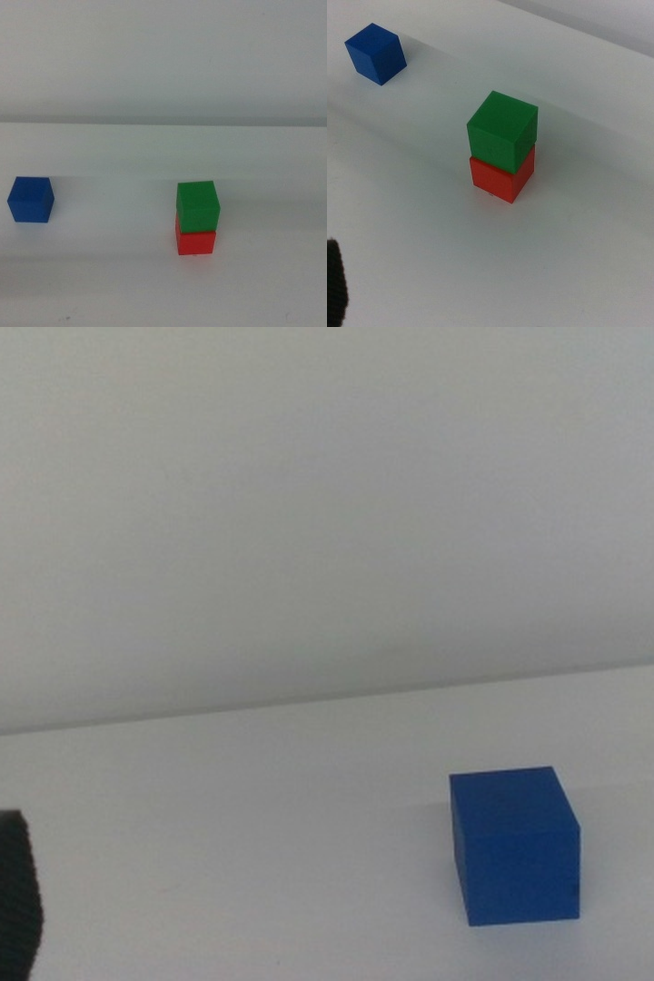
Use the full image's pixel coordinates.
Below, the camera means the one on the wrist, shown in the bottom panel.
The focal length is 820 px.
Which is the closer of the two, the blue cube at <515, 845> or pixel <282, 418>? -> The blue cube at <515, 845>.
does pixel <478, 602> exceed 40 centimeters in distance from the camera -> Yes.
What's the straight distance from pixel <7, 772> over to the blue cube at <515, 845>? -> Roughly 35.8 centimeters.
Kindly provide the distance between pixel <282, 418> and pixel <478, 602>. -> Roughly 19.8 centimeters.
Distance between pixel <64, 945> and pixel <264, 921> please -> Roughly 9.6 centimeters.
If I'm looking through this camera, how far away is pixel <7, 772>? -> Roughly 55.5 centimeters.
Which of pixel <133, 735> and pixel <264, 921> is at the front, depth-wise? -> Pixel <264, 921>.
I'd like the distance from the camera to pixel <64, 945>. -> Roughly 39.4 centimeters.
